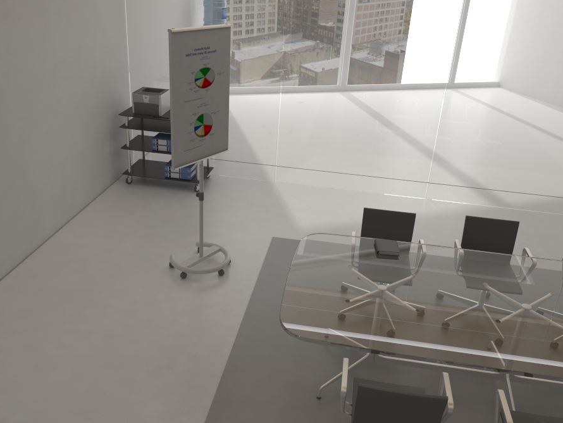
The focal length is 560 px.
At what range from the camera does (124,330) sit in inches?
166

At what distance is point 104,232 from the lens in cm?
562

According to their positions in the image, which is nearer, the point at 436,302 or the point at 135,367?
the point at 436,302

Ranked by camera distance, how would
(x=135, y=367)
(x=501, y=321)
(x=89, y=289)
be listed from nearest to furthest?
(x=501, y=321), (x=135, y=367), (x=89, y=289)

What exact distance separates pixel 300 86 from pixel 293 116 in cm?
37

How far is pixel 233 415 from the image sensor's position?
349cm

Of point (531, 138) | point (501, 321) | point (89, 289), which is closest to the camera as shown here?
point (501, 321)

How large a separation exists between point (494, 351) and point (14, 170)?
13.0ft

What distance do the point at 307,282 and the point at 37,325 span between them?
6.97 ft

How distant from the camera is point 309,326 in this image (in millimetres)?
3186

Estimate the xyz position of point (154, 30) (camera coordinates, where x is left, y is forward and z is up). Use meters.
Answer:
(1.48, 6.58, 2.11)

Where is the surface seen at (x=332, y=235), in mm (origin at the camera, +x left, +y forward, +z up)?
(-386, 4245, -185)

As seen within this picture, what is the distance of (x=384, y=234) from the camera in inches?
181

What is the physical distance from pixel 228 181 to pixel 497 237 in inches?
139

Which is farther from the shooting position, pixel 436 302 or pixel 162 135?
pixel 162 135

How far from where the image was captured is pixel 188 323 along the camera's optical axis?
4336mm

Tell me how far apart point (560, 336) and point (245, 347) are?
2.09 m

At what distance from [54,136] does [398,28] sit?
3.77 m

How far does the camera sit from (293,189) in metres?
6.95

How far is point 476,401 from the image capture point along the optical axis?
3.74 metres

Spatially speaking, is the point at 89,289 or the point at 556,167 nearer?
the point at 89,289

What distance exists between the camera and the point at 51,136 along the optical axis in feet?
17.3

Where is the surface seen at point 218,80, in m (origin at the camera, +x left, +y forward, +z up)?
(0.51, 4.57, 1.06)
